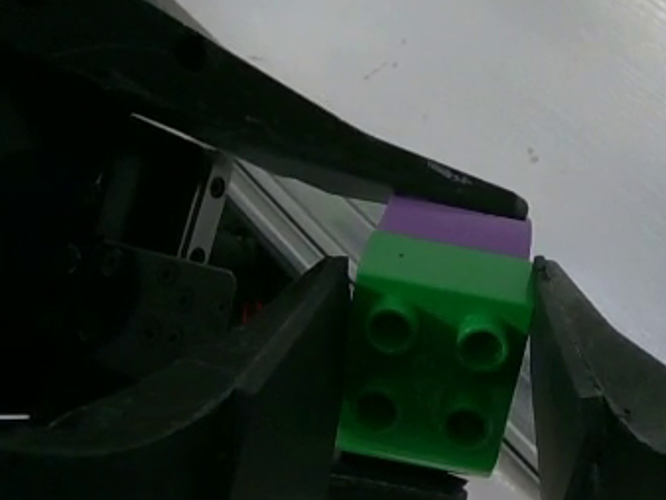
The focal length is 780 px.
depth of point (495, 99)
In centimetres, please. Roughly 42.8 centimetres from the viewpoint.
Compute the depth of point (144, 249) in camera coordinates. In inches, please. It's 7.9 inches away.
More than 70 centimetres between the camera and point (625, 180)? No
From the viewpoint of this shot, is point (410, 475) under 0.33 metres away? Yes
